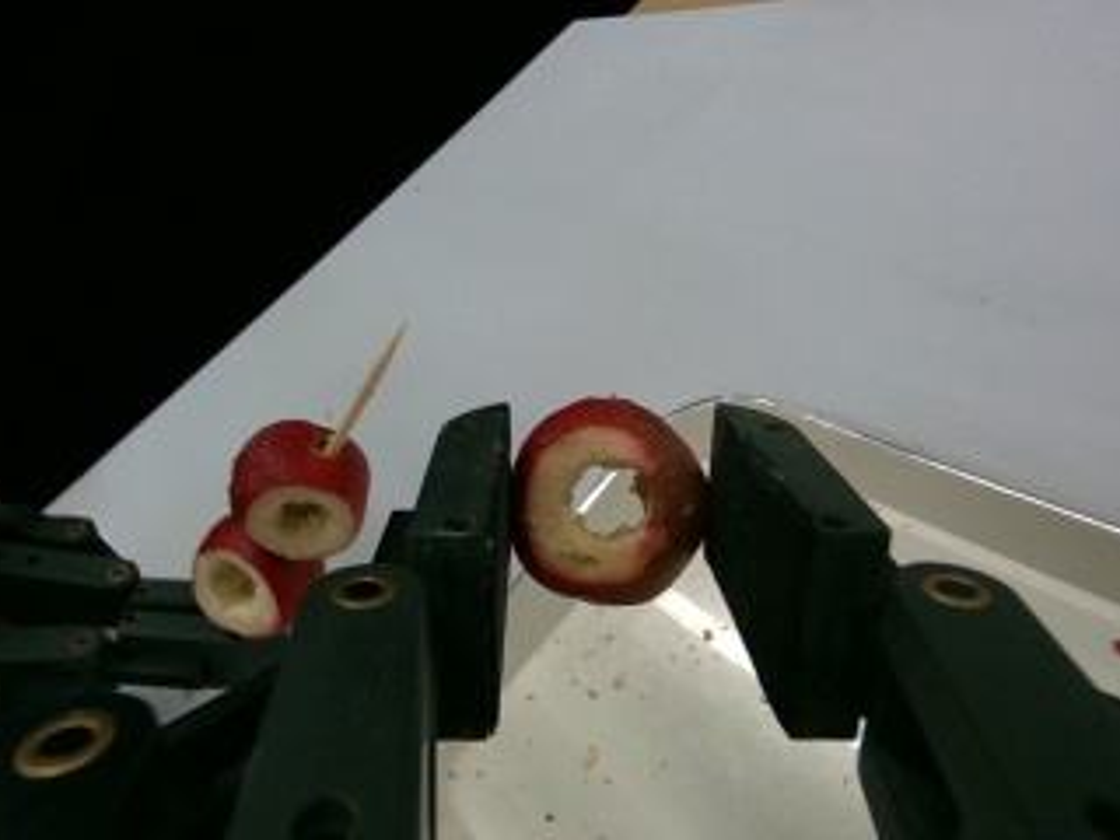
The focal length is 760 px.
1. the top hollowed fruit at 302,488, width
In centimeters, please.
2.9
2. Which lies at the greater depth: the tray or the top hollowed fruit at 302,488?
tray
